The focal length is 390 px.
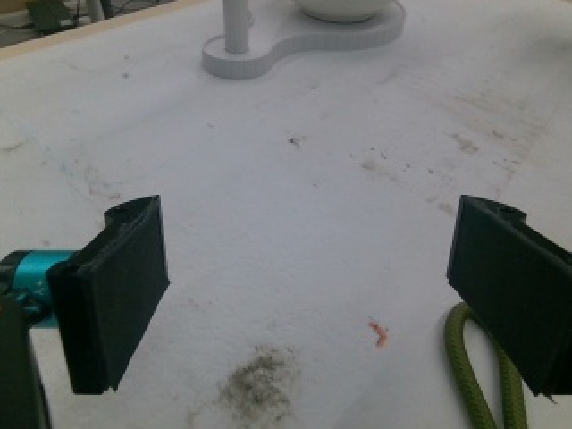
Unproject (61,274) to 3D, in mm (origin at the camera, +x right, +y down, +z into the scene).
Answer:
(-39, 11, 66)

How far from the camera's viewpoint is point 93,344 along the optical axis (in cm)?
6.9

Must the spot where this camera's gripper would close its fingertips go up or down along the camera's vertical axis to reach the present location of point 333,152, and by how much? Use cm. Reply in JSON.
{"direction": "up", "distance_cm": 4.7}

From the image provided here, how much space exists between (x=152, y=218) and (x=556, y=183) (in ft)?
0.82

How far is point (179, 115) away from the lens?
0.27 metres

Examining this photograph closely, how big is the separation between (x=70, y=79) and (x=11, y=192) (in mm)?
131

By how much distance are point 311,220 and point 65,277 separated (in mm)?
151

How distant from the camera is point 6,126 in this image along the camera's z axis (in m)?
0.25

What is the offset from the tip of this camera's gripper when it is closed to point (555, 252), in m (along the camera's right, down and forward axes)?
(0.045, 0.000, -0.039)

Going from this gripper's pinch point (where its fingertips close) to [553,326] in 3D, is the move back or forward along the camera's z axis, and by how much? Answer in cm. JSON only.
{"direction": "back", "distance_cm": 4.1}

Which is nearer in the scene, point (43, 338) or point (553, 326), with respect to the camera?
point (553, 326)

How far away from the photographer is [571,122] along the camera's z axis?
29.6 centimetres

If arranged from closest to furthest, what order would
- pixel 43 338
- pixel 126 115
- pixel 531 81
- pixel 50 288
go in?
pixel 50 288, pixel 43 338, pixel 126 115, pixel 531 81

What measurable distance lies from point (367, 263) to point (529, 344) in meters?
0.11

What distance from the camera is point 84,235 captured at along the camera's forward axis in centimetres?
19.0

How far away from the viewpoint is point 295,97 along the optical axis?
0.973ft

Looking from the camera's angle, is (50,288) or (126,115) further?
(126,115)

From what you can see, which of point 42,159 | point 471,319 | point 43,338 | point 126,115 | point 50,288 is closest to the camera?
point 50,288

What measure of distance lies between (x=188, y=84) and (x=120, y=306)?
0.26 metres

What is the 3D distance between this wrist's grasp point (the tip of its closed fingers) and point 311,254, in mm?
79

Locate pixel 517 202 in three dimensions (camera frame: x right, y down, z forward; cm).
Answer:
(13.4, -0.7, 22.8)

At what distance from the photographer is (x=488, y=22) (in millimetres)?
439

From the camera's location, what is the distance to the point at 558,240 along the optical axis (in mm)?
209

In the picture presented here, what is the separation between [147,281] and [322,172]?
0.16 meters

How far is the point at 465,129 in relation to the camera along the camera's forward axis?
0.28m

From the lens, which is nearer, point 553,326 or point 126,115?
point 553,326

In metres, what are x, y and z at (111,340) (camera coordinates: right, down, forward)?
(-0.034, 0.024, 0.073)
